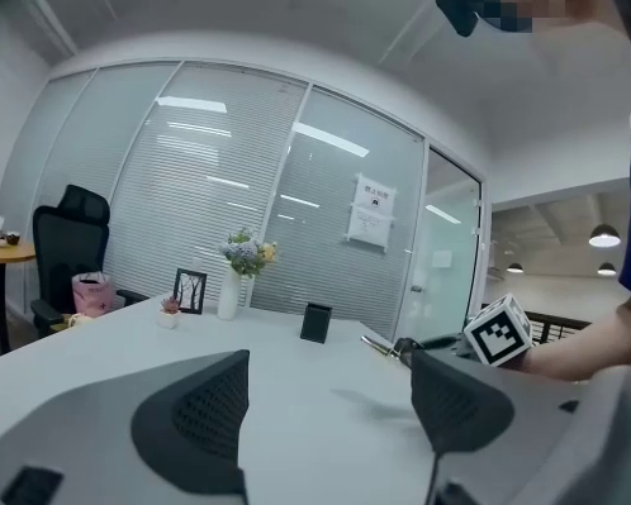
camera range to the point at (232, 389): 73 millimetres
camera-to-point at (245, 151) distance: 1132 millimetres
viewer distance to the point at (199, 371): 59 millimetres
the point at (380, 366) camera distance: 496 millimetres
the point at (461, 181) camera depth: 1618 millimetres
